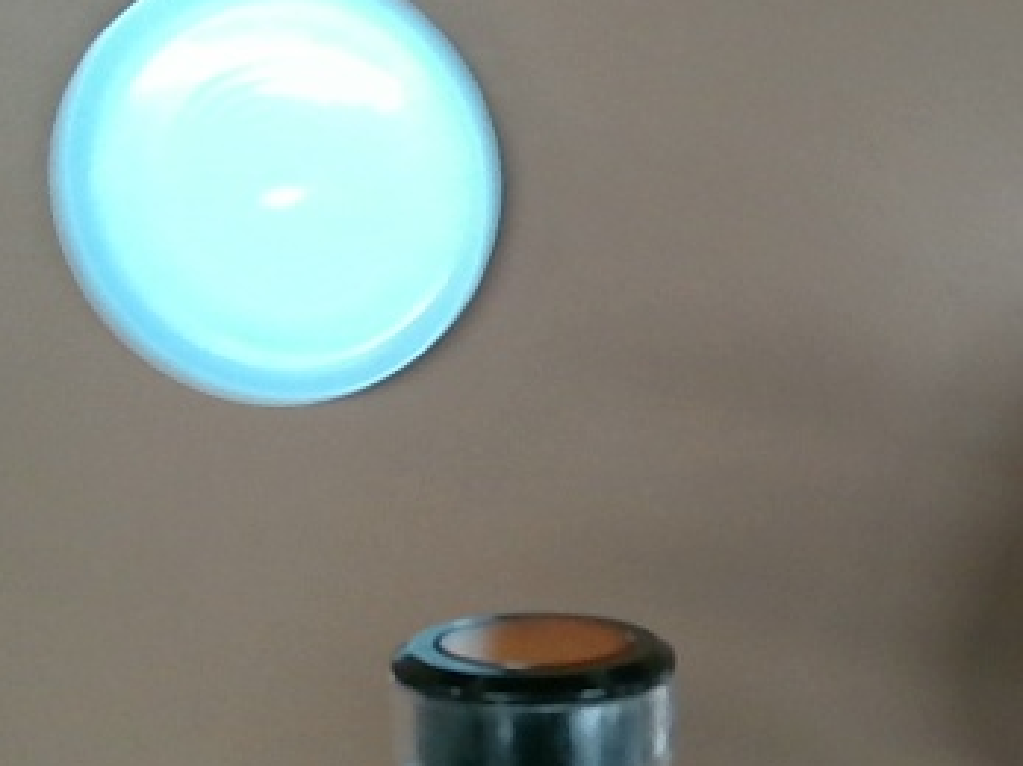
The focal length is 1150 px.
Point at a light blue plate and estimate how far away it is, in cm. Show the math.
Pixel: (278, 172)
Endpoints: (78, 279), (474, 81)
Apparent size = √((474 - 78)² + (279 - 81)²) = 443 px
Actual size ≈ 19.2 cm
Depth = focal length · actual size / apparent size = 1150 · 19.2 / 443 = 49.8 cm
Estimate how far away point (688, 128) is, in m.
0.516
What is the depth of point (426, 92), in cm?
49.6
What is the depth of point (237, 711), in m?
0.565
